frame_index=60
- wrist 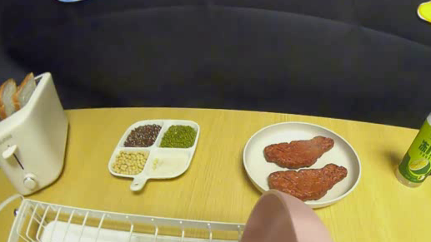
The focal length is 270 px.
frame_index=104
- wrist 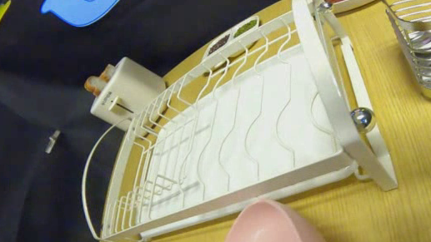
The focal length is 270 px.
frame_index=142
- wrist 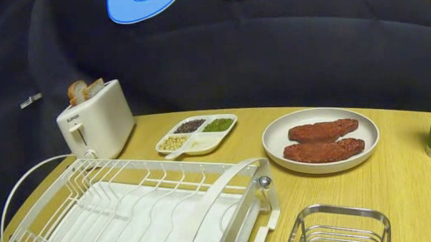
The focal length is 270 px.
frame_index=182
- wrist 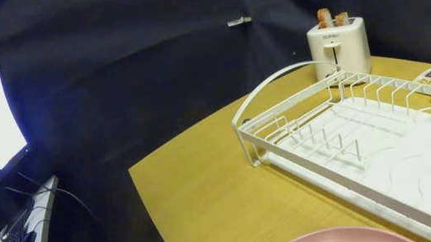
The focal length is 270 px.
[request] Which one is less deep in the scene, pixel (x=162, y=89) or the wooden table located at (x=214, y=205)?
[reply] Looks like the wooden table located at (x=214, y=205).
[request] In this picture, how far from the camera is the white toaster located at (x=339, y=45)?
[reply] It's 20.4 inches away.
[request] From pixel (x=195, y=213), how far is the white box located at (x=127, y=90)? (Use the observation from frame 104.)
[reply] It comes to 16.8 inches.
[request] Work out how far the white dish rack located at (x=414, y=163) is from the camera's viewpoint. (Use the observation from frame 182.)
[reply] Roughly 10.7 inches.
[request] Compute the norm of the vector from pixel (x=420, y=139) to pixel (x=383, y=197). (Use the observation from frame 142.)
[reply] It comes to 7.5 inches.
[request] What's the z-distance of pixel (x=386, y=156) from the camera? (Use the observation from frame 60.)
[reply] 17.7 inches from the camera.
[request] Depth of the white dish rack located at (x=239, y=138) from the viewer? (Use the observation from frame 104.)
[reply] Close to 13.6 inches.
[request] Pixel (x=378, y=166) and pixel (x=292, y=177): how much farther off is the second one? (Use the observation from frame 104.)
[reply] Close to 1.3 inches.
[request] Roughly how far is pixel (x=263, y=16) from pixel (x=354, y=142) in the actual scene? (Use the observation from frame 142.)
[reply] About 16.8 inches apart.
